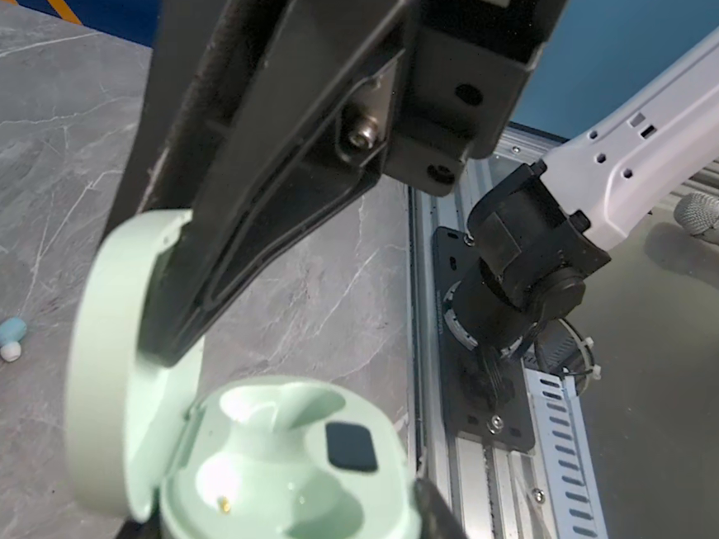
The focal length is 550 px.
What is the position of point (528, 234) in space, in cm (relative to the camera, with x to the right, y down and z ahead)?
(11.3, -2.6, 40.1)

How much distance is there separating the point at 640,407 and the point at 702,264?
0.823 feet

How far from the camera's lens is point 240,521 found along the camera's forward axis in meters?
0.079

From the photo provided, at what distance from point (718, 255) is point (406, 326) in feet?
1.473

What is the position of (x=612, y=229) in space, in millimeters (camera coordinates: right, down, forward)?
(161, -27, 386)

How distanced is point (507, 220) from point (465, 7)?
0.993 ft

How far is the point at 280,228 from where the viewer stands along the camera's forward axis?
0.126m

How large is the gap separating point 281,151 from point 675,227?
740 millimetres

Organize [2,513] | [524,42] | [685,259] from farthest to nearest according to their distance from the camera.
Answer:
1. [685,259]
2. [2,513]
3. [524,42]

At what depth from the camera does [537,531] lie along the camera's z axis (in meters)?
0.426

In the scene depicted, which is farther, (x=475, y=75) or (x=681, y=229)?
(x=681, y=229)

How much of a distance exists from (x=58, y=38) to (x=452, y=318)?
0.490 meters

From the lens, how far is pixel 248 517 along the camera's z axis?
0.080 m

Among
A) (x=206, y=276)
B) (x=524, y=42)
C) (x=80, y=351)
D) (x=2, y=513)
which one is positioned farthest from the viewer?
(x=2, y=513)

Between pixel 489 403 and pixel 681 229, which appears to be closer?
pixel 489 403

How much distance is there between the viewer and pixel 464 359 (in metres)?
0.482

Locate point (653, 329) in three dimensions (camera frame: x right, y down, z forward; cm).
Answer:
(28.2, 4.9, 59.8)

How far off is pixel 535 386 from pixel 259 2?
44.7 centimetres

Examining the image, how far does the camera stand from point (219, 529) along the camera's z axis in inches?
3.06

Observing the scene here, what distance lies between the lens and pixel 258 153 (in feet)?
0.316

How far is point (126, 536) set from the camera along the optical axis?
0.267 feet

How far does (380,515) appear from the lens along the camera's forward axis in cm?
8.2

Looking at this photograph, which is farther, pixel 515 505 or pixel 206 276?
pixel 515 505
